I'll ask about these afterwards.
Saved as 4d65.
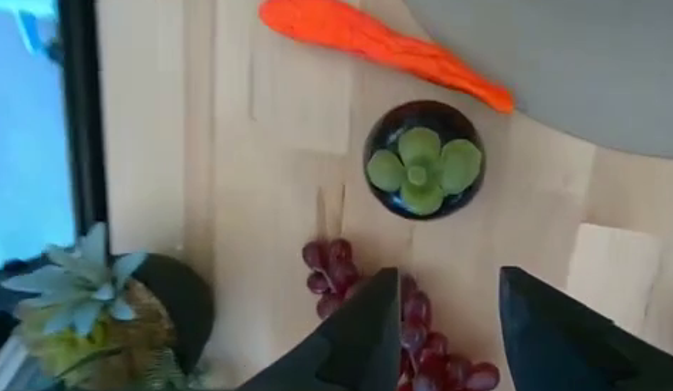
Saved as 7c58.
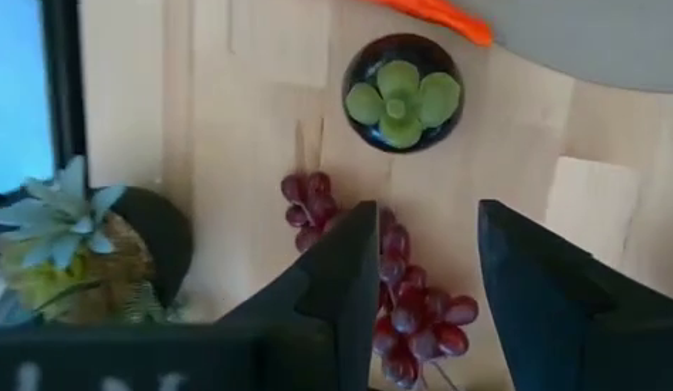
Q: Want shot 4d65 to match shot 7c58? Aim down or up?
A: Down.
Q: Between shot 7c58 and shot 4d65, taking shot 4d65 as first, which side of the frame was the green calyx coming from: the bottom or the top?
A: The bottom.
